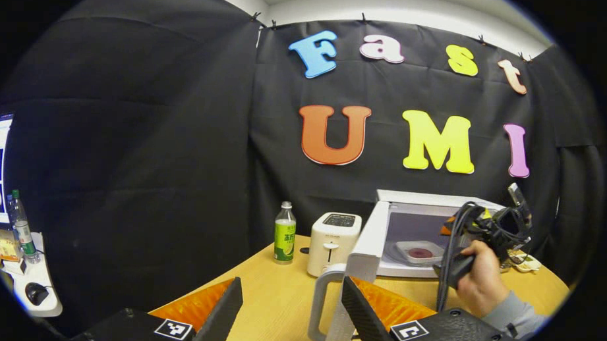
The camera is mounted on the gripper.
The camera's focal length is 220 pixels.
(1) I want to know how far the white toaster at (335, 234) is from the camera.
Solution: Approximately 469 mm
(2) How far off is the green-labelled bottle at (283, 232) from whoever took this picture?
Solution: Approximately 555 mm
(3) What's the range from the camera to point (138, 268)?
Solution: Approximately 514 mm
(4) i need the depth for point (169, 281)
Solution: Approximately 604 mm
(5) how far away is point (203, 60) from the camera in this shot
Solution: Approximately 700 mm
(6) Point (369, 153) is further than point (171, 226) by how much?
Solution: Approximately 195 mm
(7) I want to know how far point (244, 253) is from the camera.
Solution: Approximately 931 mm
